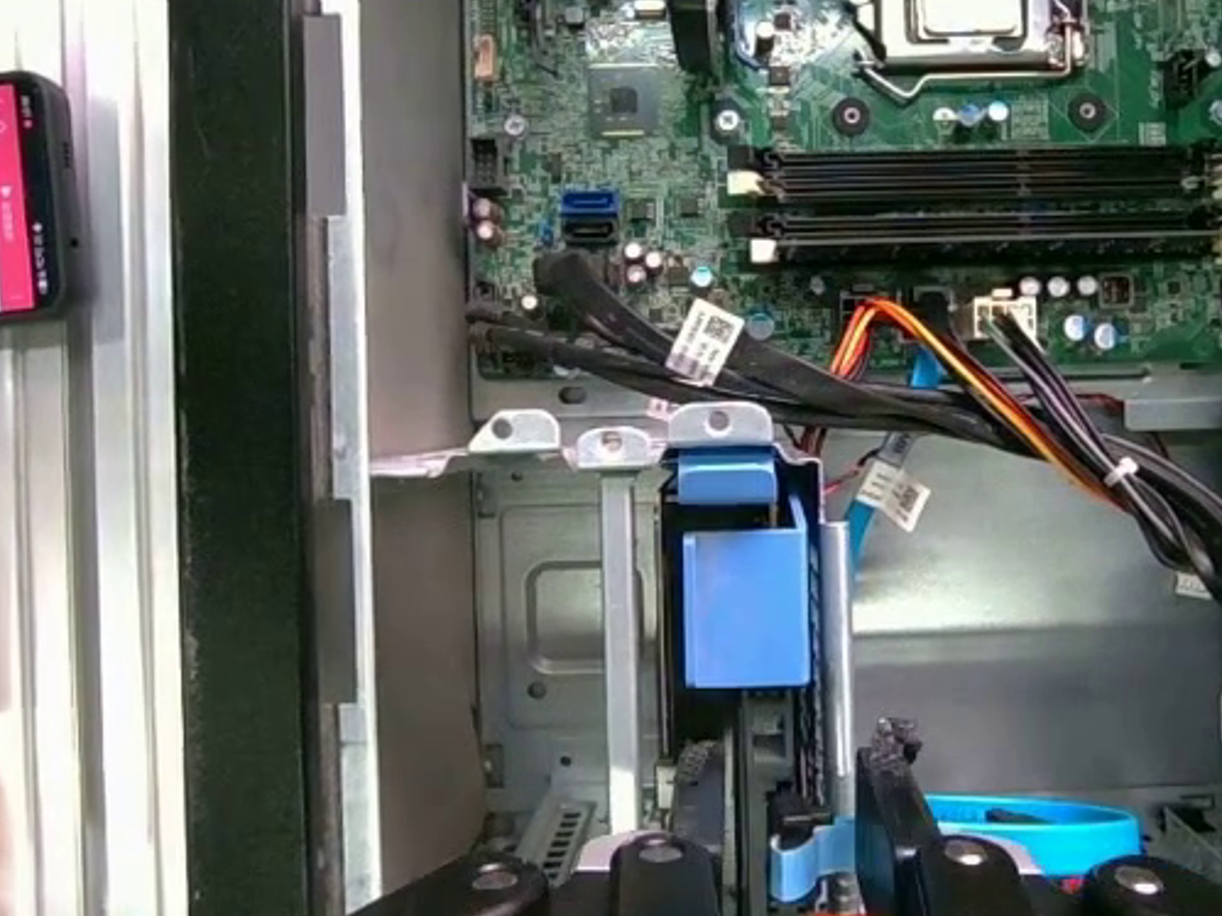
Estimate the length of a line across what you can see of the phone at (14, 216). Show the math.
True span ≈ 7.8 cm
Opposite edges: (14, 72), (14, 319)
Span in pixels = 319 - 72 = 247 px
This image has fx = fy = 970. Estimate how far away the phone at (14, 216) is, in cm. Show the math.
Distance = focal length × true span / span in pixels = 970 × 7.8 / 247 = 30.6 cm
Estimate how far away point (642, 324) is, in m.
0.24
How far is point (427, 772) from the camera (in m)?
0.24
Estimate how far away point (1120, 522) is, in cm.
32.3
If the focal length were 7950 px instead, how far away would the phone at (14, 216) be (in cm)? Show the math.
Distance = focal length × true span / span in pixels = 7950 × 7.8 / 247 = 251.1 cm
